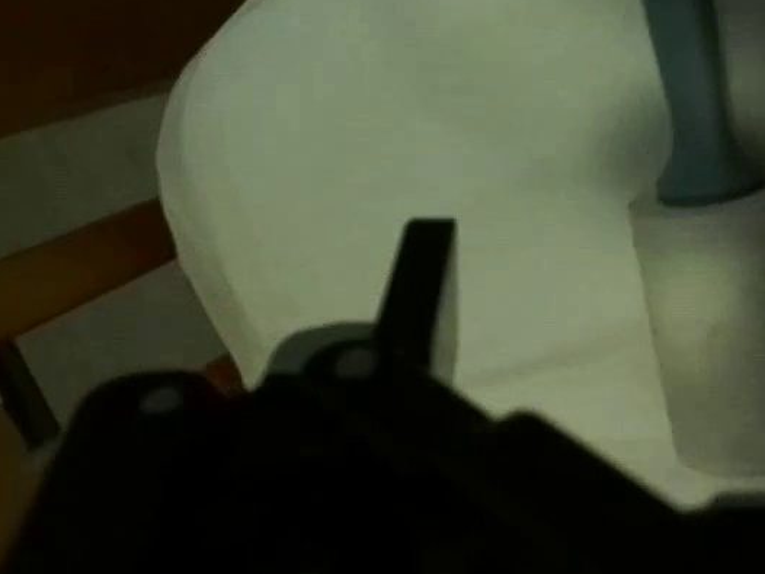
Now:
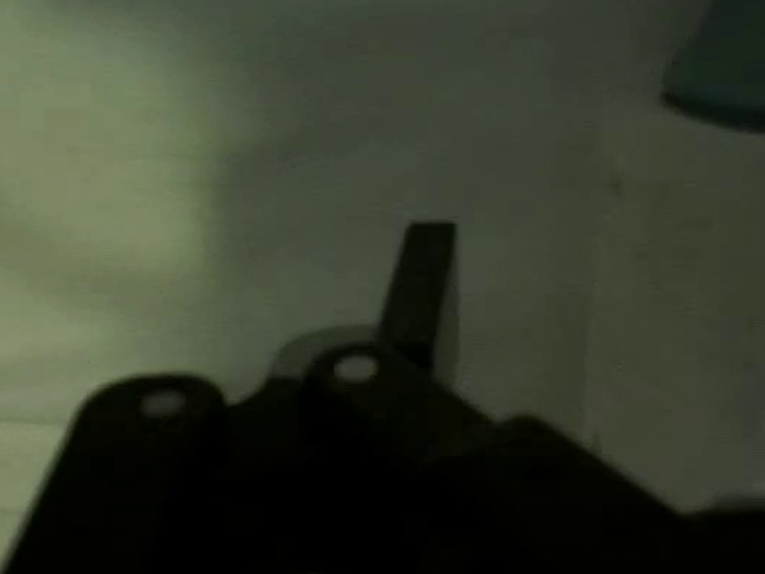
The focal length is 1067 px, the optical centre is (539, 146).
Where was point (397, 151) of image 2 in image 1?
[560, 236]
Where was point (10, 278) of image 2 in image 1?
hidden
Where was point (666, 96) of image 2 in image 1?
[658, 196]
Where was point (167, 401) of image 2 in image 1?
on the gripper
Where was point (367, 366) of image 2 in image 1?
on the gripper
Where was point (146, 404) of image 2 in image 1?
on the gripper
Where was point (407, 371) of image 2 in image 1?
on the gripper
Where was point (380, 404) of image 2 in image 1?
on the gripper
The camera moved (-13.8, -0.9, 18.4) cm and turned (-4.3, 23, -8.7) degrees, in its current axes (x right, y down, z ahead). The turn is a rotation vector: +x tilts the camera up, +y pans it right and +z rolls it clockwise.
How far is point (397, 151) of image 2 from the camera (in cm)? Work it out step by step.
Same point in image 1: (560, 236)
Lens distortion: small
With the camera's turn undone = (560, 236) rotated by (4.3, -23, 8.7) degrees = (104, 127)
Shift in x = 104 - 397 = -293 px
Pixels from centre = 104 - 539 = -435 px
Depth = (focal length * move right - pixels from centre * move ahead) / shift = (1067 * (-13.8) - (-435) * 18.4) / (-293) = (-14724.6 - (-8004)) / (-293) = -6720.6 / (-293) = 22.9 cm
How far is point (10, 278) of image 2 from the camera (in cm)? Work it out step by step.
Same point in image 1: hidden, so can't triangulate
Depth: about 24.4 cm
